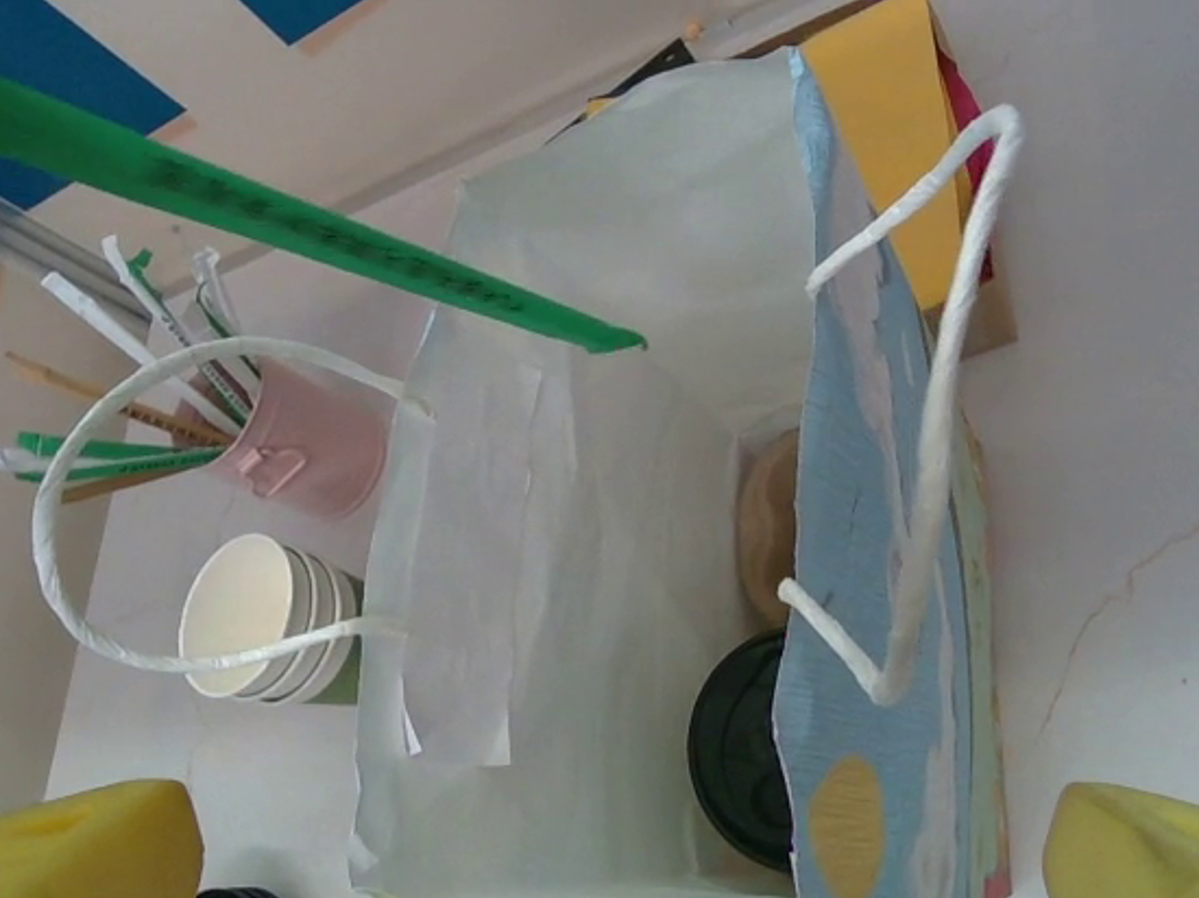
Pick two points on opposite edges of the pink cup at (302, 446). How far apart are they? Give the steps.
Physical span ≈ 8.8 cm
Endpoints: (278, 500), (329, 389)
Span in pixels = √((329 - 278)² + (500 - 389)²) = 122 px
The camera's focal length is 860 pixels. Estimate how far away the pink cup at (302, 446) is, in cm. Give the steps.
Depth = focal length × physical span / span in pixels = 860 × 8.8 / 122 = 62.0 cm
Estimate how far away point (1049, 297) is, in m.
0.43
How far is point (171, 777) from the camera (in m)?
0.66
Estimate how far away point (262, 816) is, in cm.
59.5
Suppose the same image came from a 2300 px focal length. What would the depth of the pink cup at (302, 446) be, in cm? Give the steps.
Depth = focal length × physical span / span in pixels = 2300 × 8.8 / 122 = 165.9 cm
